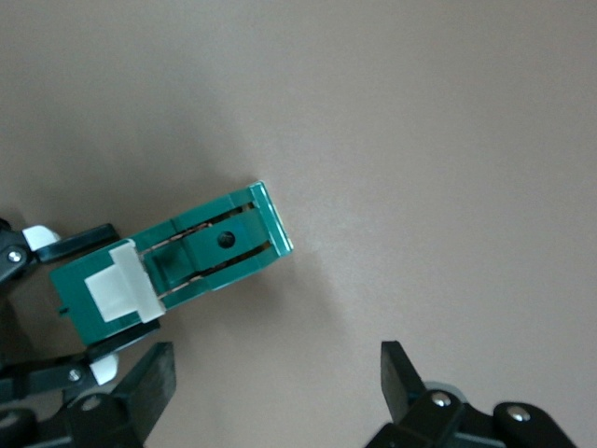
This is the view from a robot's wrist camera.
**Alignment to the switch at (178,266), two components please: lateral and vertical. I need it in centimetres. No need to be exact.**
Jog 5 centimetres to the left and 4 centimetres up.

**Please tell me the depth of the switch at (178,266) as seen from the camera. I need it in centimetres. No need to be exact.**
It's roughly 19 centimetres from the lens.

